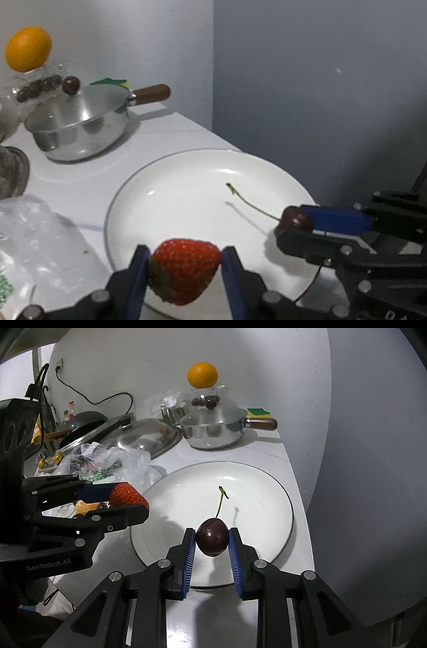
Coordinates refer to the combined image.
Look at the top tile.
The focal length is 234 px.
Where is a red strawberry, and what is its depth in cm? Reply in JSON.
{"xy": [183, 270], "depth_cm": 9.8}
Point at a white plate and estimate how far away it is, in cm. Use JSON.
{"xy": [185, 184], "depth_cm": 24.6}
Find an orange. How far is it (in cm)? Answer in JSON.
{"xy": [28, 48], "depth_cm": 27.9}
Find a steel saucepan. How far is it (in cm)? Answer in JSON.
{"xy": [79, 131], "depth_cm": 26.7}
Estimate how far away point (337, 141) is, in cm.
32.9
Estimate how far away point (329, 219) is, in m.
0.139
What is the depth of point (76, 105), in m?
0.307
